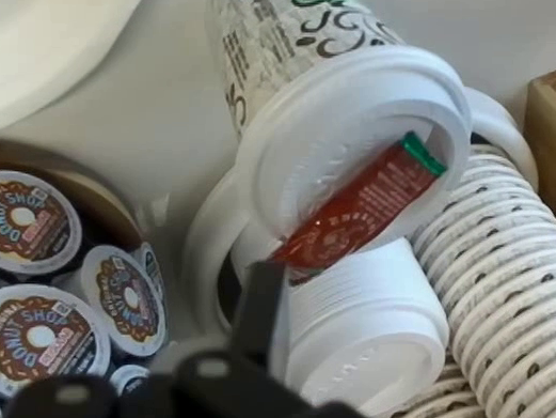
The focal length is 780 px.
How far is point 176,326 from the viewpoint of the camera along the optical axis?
0.473 metres

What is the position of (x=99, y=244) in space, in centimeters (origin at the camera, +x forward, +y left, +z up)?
(36.6, 8.0, -1.6)

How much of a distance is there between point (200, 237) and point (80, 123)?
95 mm

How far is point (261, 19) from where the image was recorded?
296 mm

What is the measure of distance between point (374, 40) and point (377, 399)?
19.6 centimetres

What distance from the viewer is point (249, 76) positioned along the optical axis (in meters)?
0.287

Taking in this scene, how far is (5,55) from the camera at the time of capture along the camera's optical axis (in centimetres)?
32.3

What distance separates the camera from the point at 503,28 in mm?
418

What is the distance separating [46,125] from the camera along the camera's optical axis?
36.3 cm

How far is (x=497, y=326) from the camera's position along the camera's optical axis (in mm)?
376

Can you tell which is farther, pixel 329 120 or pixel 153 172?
pixel 153 172

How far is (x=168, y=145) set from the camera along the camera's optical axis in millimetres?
396

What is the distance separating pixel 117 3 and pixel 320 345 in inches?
6.70

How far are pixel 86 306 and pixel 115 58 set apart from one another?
0.111 m

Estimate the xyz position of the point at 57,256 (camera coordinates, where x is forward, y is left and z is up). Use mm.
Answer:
(326, 88, -19)

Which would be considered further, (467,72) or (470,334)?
(467,72)

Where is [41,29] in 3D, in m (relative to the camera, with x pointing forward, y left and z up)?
(0.319, 0.093, 0.071)

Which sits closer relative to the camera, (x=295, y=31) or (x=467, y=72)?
(x=295, y=31)

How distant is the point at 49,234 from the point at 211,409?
0.781 ft

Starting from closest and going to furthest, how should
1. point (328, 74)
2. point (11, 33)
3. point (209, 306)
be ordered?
point (328, 74), point (11, 33), point (209, 306)

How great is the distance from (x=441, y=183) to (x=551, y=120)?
0.614ft

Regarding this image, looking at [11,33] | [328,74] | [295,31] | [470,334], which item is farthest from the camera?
[470,334]

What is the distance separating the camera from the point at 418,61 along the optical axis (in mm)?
260
